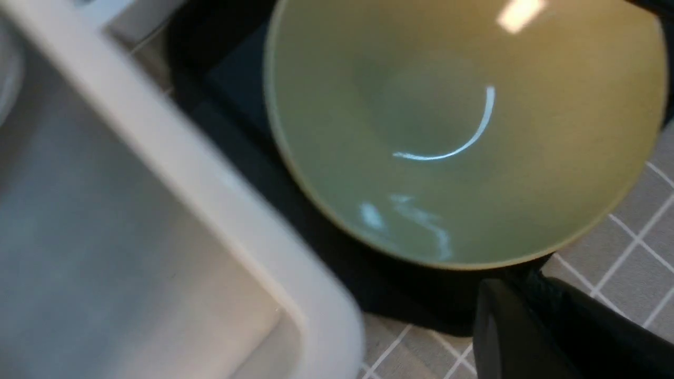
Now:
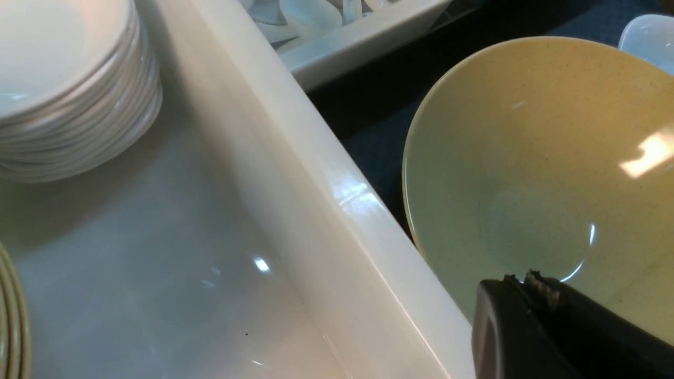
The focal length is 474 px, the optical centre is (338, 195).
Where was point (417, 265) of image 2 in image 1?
[253, 204]
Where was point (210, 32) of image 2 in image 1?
out of view
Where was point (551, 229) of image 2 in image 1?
[448, 98]
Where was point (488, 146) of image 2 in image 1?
[366, 27]
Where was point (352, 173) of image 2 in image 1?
[170, 126]
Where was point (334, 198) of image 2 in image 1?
[157, 158]
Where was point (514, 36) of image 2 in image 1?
out of view
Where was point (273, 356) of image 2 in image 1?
[204, 286]
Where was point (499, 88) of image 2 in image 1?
out of view
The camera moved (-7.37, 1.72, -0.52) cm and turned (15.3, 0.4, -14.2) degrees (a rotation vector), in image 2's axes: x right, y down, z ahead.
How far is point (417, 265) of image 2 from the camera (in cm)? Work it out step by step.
Same point in image 1: (253, 204)
Lens distortion: small
Corrected for the turn = (253, 204) rotated by (-15.3, -0.4, 14.2) degrees = (231, 310)
Parallax in x = 231 − 417 = -186 px
Pixels from centre = 231 − 338 = -107 px
Depth = (focal length × move right − pixels from centre × move ahead) / parallax = (474 × (-7.37) − (-107) × (-0.52)) / (-186) = (-3493.38 − 55.64) / (-186) = -3549.02 / (-186) = 19.1 cm
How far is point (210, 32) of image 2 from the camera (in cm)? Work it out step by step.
Same point in image 1: out of view, so can't triangulate
Depth ≈ 22.5 cm
